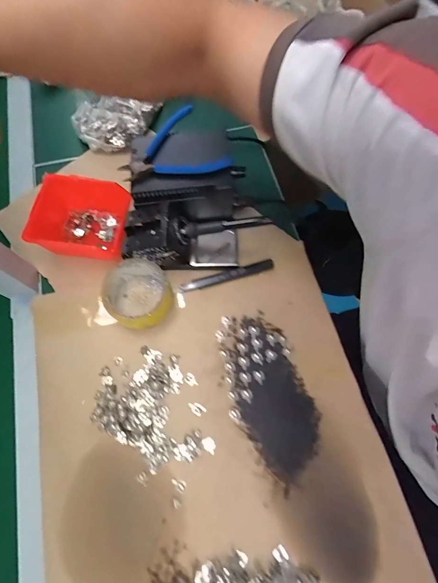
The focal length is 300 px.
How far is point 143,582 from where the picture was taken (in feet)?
1.040

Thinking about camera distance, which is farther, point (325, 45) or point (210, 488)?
point (210, 488)

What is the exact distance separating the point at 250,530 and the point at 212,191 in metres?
0.415

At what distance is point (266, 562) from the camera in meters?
0.325

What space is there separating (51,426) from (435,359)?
420mm

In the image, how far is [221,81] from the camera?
10.70 inches

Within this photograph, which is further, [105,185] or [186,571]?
[105,185]

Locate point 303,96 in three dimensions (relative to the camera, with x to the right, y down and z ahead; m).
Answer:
(0.060, -0.140, 0.216)

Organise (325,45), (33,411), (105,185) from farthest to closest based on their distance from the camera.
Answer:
(105,185)
(33,411)
(325,45)

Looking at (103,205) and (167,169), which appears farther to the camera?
(103,205)

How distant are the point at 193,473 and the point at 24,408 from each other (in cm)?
23.2

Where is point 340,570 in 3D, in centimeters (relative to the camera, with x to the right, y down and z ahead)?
(13.2, 30.2, 32.4)

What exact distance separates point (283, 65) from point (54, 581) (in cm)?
54.1

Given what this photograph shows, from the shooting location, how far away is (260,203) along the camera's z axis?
446 millimetres

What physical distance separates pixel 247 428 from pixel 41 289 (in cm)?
34.8

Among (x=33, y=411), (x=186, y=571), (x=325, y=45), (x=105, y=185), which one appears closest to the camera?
(x=325, y=45)

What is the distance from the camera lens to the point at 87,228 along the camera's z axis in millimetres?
458

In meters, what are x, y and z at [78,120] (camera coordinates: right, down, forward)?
(-0.241, -0.294, 0.506)

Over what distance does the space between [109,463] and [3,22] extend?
1.446ft

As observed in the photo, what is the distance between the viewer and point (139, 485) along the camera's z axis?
0.346m

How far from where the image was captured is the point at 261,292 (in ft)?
1.434

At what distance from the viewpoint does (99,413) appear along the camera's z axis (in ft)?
1.220

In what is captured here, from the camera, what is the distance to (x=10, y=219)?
46.7 centimetres
